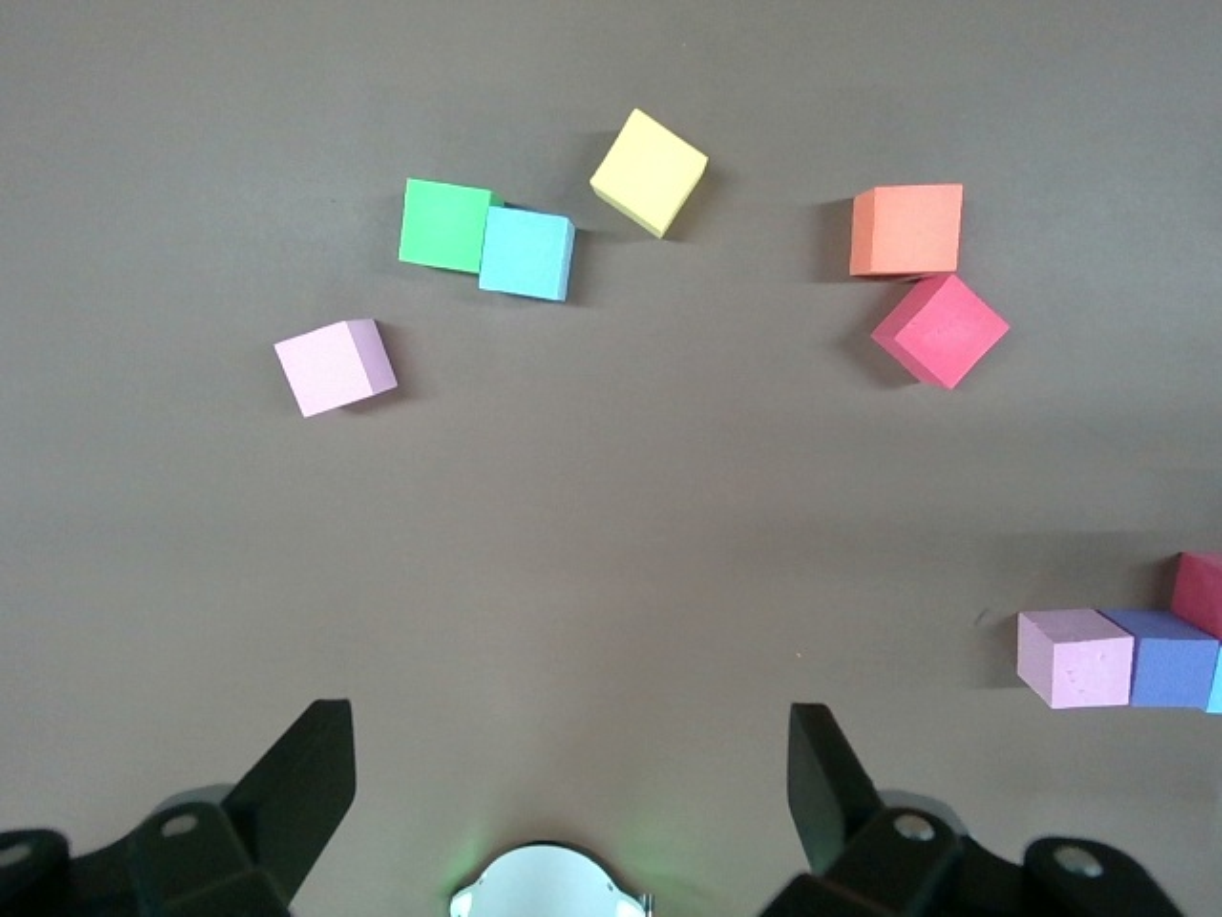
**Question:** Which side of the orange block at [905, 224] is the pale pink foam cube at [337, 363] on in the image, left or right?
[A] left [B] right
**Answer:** A

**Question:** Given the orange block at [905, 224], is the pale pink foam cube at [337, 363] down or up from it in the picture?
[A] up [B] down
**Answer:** B

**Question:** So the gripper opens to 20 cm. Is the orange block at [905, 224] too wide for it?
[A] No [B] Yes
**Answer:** A

